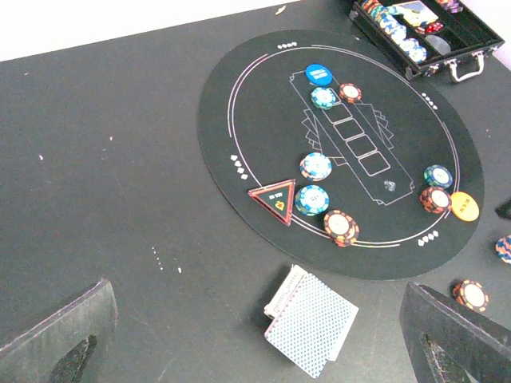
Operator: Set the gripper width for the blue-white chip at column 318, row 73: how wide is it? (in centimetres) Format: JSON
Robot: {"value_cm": 4.9}
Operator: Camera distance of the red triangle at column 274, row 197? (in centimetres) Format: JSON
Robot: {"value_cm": 42.3}
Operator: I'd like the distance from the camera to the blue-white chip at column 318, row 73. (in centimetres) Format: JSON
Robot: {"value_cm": 55.2}
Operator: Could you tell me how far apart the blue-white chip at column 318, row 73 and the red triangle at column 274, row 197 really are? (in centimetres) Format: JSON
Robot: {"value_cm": 26.7}
